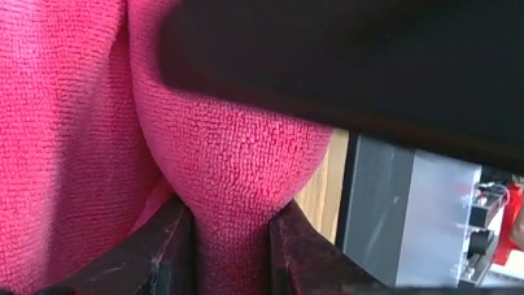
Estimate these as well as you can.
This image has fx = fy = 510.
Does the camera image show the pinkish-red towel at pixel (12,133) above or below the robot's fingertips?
above
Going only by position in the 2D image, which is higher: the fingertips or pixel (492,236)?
the fingertips
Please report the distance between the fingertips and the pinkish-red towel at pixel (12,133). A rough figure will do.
63 mm
